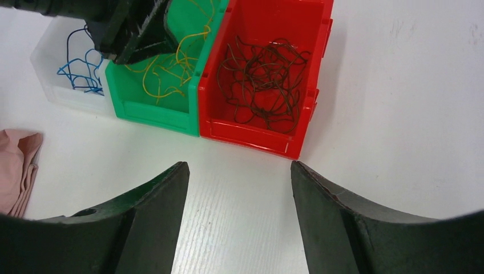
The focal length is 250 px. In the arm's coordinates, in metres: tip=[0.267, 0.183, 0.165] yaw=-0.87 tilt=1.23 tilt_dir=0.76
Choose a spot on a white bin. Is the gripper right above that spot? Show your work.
White bin: at (49, 54)
Where the gripper would land: (261, 195)
Gap right in the image ~ -0.276 m
Gap up in the image ~ 0.185 m
Image right, in the arm's axes = (cos(yaw), sin(yaw)) = (cos(-0.87), sin(-0.87)) = (0.645, -0.764)
Image up, in the arm's axes = (-sin(yaw), cos(yaw)) = (0.764, 0.645)
Move = gap right * image right + gap up * image up = -0.276 * (0.645, -0.764) + 0.185 * (0.764, 0.645) = (-0.037, 0.330) m
Target = tip + move = (0.267, 0.183) + (-0.037, 0.330) = (0.230, 0.513) m
Distance to move = sqrt((-0.037)**2 + 0.330**2) = 0.332 m
Lined up (within 0.02 m)? 0.332 >= 0.02, so no
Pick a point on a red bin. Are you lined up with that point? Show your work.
Red bin: at (261, 21)
Where the gripper would land: (261, 195)
Gap right in the image ~ 0.011 m
Gap up in the image ~ 0.215 m
Image right, in the arm's axes = (cos(yaw), sin(yaw)) = (cos(-0.87), sin(-0.87)) = (0.645, -0.764)
Image up, in the arm's axes = (-sin(yaw), cos(yaw)) = (0.764, 0.645)
Move = gap right * image right + gap up * image up = 0.011 * (0.645, -0.764) + 0.215 * (0.764, 0.645) = (0.171, 0.130) m
Target = tip + move = (0.267, 0.183) + (0.171, 0.130) = (0.438, 0.313) m
Distance to move = sqrt(0.171**2 + 0.130**2) = 0.215 m
Lined up (within 0.02 m)? 0.215 >= 0.02, so no
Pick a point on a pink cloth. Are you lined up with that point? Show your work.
Pink cloth: at (20, 142)
Where the gripper would land: (261, 195)
Gap right in the image ~ -0.338 m
Gap up in the image ~ 0.077 m
Image right, in the arm's axes = (cos(yaw), sin(yaw)) = (cos(-0.87), sin(-0.87)) = (0.645, -0.764)
Image up, in the arm's axes = (-sin(yaw), cos(yaw)) = (0.764, 0.645)
Move = gap right * image right + gap up * image up = -0.338 * (0.645, -0.764) + 0.077 * (0.764, 0.645) = (-0.159, 0.308) m
Target = tip + move = (0.267, 0.183) + (-0.159, 0.308) = (0.108, 0.491) m
Distance to move = sqrt((-0.159)**2 + 0.308**2) = 0.347 m
Lined up (within 0.02 m)? 0.347 >= 0.02, so no
